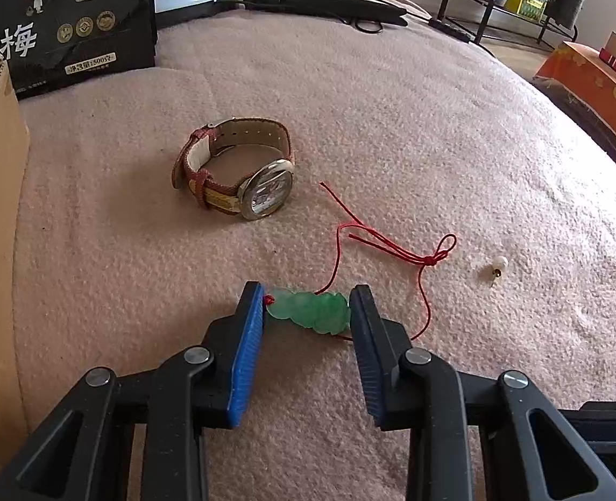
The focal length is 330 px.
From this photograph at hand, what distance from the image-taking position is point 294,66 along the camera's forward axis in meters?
0.24

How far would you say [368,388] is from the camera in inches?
3.39

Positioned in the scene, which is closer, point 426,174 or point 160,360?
point 160,360

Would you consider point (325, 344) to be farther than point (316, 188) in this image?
No

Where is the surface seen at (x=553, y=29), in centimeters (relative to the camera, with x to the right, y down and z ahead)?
(186.0, -155.8, 154.0)

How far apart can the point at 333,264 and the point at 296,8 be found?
1.139 ft

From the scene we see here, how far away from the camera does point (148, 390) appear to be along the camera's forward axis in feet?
0.24

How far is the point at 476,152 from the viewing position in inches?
8.22

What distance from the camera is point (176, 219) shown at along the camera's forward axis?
0.14 meters

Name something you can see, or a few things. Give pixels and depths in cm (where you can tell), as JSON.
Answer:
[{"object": "pearl earring", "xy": [496, 272], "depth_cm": 15.3}, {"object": "black cable strip", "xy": [331, 4]}, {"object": "green jade pendant", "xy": [312, 312], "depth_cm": 12.4}, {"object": "red cord", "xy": [390, 249]}, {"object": "orange-covered stand", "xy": [610, 106]}, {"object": "wristwatch", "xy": [239, 168]}]

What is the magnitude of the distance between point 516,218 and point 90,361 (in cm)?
23.4

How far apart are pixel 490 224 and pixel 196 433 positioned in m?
0.18

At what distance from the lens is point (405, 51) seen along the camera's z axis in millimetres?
303

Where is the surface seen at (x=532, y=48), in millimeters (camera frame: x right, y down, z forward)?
(1709, -1440, 1712)

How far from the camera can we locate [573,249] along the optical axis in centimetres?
17.1

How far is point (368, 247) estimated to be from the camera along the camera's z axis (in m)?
0.15

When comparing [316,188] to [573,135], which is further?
[573,135]

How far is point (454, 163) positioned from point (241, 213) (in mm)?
141
